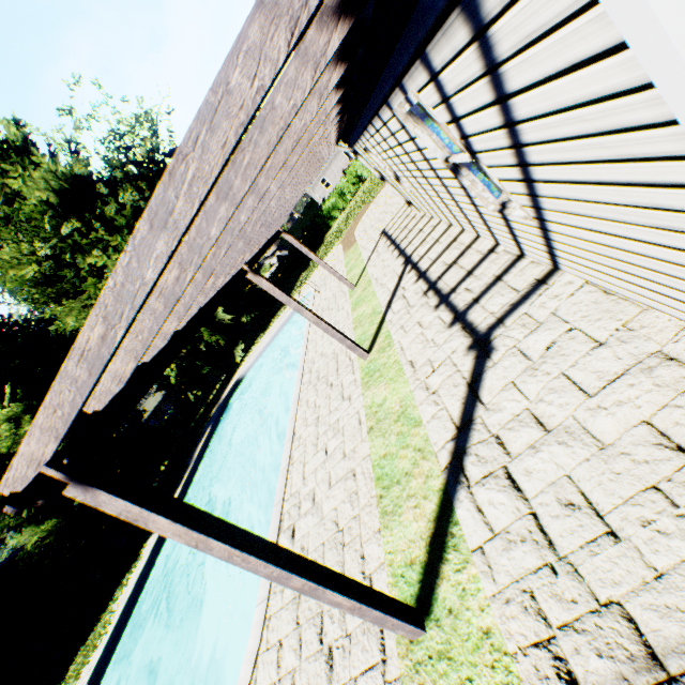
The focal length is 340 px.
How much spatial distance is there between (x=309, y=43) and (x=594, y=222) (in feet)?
6.82

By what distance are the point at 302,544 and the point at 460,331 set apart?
12.8 ft

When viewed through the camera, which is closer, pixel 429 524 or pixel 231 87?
pixel 231 87

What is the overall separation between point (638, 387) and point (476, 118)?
2.29m

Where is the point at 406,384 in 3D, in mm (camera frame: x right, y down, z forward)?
(985, 654, 5297)

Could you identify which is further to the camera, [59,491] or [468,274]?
[468,274]

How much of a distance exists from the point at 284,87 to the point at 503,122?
132cm

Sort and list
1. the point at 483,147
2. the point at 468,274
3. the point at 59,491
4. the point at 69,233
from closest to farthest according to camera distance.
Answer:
1. the point at 59,491
2. the point at 483,147
3. the point at 468,274
4. the point at 69,233

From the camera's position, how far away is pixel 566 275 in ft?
12.7

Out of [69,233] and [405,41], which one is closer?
[405,41]

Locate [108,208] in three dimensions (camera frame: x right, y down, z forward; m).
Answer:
(-15.40, -8.84, 22.55)

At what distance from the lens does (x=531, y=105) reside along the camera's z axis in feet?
5.71

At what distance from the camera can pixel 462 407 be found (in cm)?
399

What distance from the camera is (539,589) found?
7.70 feet

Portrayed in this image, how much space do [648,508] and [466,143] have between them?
2.92m

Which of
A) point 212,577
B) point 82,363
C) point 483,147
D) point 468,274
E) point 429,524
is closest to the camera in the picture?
point 82,363

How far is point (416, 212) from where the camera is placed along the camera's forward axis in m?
10.2

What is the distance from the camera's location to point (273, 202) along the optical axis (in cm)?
435

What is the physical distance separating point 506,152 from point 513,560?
2995 millimetres

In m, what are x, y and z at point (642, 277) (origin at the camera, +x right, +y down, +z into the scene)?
(2.17, -0.47, 2.47)

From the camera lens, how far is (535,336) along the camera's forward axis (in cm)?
371

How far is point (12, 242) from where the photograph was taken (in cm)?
2166

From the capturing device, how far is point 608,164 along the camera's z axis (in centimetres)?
167
